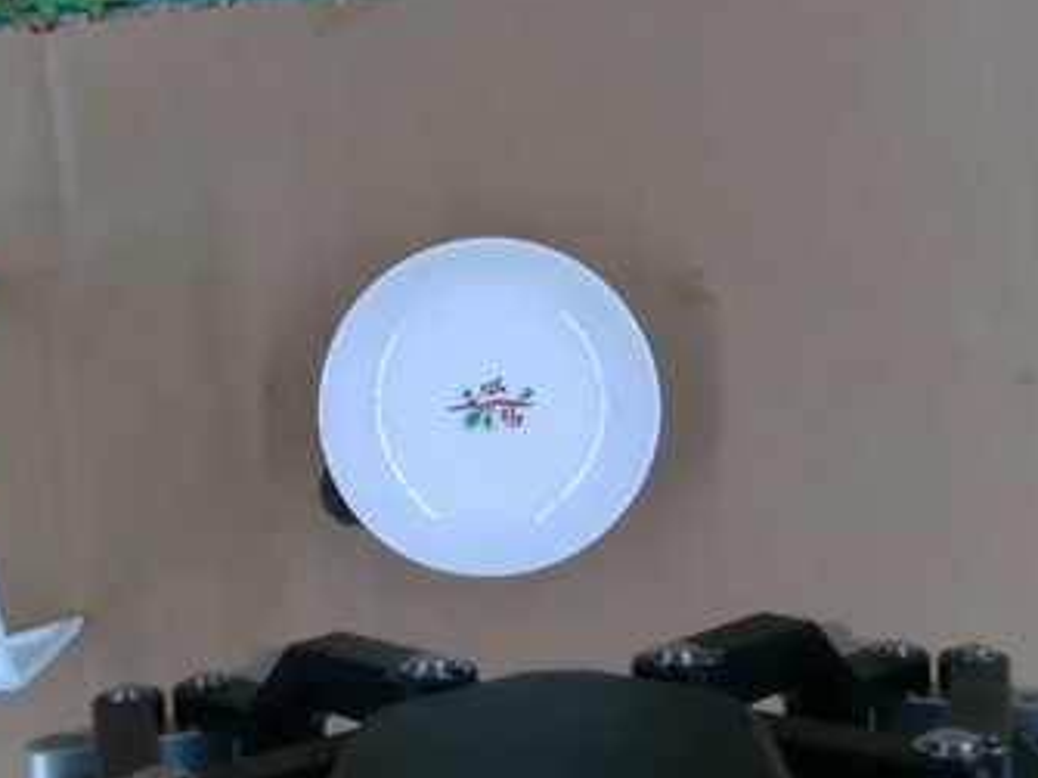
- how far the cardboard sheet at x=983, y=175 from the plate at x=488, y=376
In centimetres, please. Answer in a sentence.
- The plate at x=488, y=376 lies at a distance from the cardboard sheet at x=983, y=175 of about 16.9 centimetres.
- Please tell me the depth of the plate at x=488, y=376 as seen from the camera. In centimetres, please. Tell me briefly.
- The depth of the plate at x=488, y=376 is 43.1 centimetres.
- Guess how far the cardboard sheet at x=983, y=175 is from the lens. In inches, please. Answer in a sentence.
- The cardboard sheet at x=983, y=175 is at a depth of 17.5 inches.
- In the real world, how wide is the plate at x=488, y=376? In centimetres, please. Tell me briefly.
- Width-wise, the plate at x=488, y=376 comes in at 10.3 centimetres.
